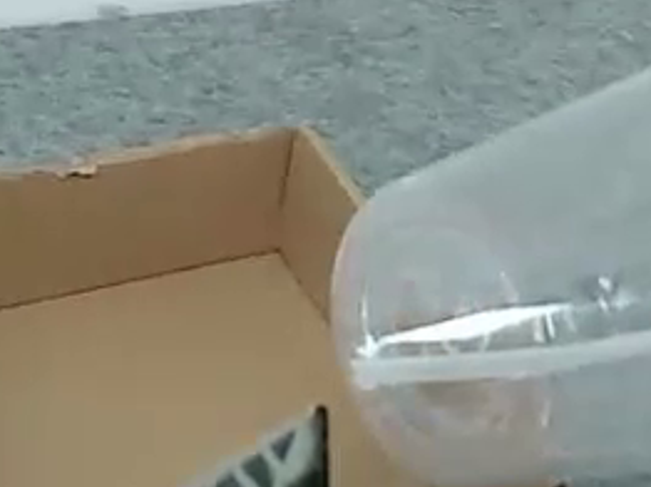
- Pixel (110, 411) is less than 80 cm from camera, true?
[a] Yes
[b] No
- a
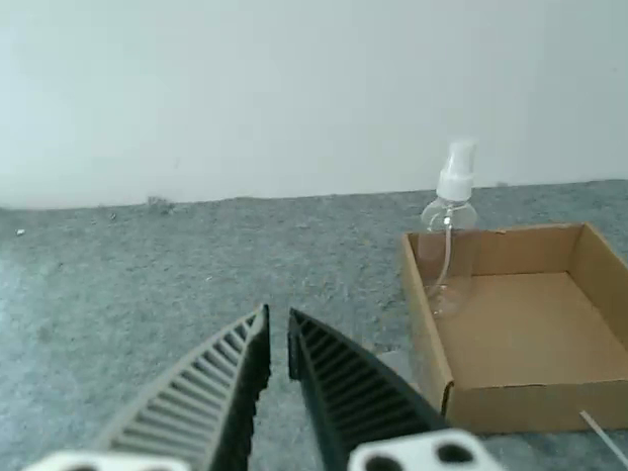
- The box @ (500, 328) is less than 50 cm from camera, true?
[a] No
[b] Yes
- b
